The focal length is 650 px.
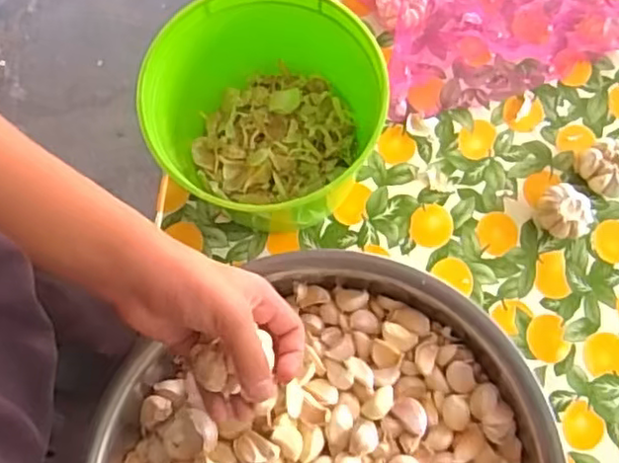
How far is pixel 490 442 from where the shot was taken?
0.546 metres

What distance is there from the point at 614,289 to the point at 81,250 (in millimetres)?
522

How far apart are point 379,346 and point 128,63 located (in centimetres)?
115.5

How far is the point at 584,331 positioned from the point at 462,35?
357mm

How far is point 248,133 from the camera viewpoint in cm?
68.2

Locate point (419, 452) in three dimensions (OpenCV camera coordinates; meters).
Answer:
(0.093, 0.184, 0.547)

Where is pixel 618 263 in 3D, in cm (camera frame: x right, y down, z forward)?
(32.9, 3.4, 66.6)

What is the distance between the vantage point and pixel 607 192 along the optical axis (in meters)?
0.662

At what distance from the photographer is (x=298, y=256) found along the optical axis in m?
0.561

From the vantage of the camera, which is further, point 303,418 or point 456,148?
point 456,148

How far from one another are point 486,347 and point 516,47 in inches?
14.63

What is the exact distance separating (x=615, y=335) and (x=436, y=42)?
1.230 ft

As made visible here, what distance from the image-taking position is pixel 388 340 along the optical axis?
558 millimetres

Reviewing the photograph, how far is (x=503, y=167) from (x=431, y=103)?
108 mm

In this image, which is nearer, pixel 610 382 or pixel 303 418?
pixel 303 418

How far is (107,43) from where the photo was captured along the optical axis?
1498 millimetres

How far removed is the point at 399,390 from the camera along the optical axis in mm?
563

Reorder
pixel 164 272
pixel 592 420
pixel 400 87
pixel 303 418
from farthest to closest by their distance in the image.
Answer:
pixel 400 87 → pixel 592 420 → pixel 303 418 → pixel 164 272

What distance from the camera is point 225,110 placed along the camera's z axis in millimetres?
688

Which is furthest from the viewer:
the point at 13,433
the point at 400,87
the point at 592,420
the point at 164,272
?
the point at 400,87

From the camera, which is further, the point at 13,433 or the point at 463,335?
the point at 463,335

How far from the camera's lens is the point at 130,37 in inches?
58.87

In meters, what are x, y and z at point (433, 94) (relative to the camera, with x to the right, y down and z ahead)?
(0.141, -0.156, 0.715)
